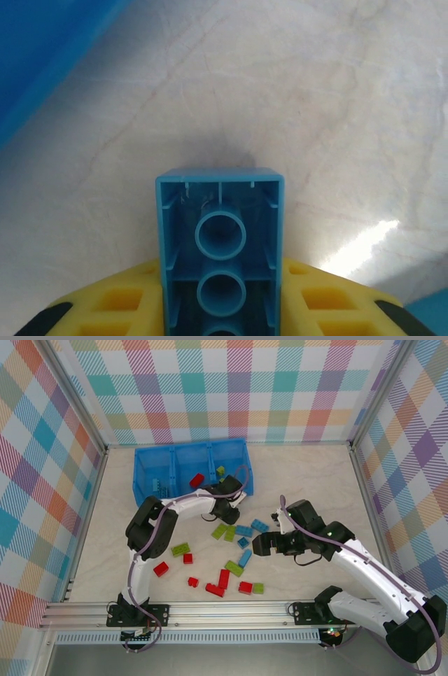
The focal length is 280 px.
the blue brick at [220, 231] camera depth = 8.3 centimeters
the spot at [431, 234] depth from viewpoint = 9.4 centimeters
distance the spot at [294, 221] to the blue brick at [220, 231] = 2.7 centimeters
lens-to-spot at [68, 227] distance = 9.4 centimeters
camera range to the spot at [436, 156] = 9.1 centimeters
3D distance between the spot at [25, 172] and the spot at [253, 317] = 8.7 centimeters
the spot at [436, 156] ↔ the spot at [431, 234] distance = 2.7 centimeters
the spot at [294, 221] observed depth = 9.3 centimeters
